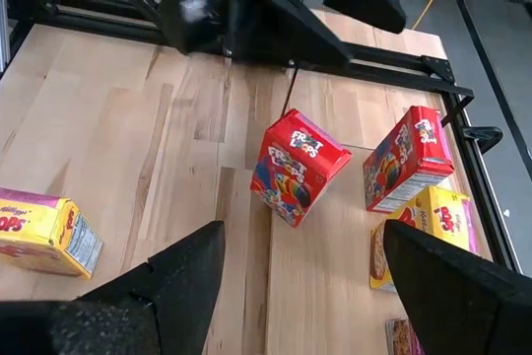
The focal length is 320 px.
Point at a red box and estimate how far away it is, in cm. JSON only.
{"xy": [303, 158], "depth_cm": 28.1}
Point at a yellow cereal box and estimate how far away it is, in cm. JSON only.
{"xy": [30, 226], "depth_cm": 24.7}
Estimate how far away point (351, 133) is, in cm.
52.8
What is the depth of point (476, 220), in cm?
49.3
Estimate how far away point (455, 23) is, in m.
2.48
